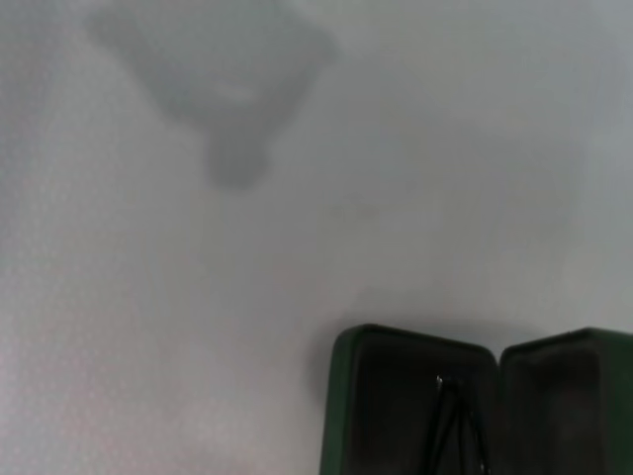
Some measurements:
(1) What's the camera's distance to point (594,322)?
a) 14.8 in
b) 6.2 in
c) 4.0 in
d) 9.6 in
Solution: d
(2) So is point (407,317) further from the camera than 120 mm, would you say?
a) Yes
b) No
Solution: a
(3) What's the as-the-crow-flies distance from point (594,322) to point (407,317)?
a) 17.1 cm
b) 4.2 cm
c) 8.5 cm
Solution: c
